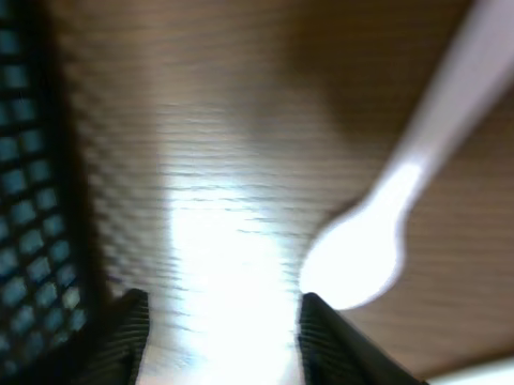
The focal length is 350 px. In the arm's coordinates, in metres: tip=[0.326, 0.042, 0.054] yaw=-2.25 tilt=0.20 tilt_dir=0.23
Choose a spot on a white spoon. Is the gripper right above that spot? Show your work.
White spoon: at (357, 255)
Where the gripper would land: (245, 224)
Offset right in the picture ≈ 0.049 m
Offset up in the picture ≈ -0.010 m
Picture right, in the arm's axes = (cos(yaw), sin(yaw)) = (cos(-2.25), sin(-2.25)) = (-0.628, -0.778)
Picture up, in the arm's axes = (-sin(yaw), cos(yaw)) = (0.778, -0.628)
Move = offset right × picture right + offset up × picture up = 0.049 × (-0.628, -0.778) + (-0.010) × (0.778, -0.628) = (-0.039, -0.032) m
Target = tip + move = (0.326, 0.042) + (-0.039, -0.032) = (0.287, 0.010) m
Length of the move = √((-0.039)² + (-0.032)²) = 0.050 m
Lined up (within 0.02 m)? 0.050 ≥ 0.02, so no
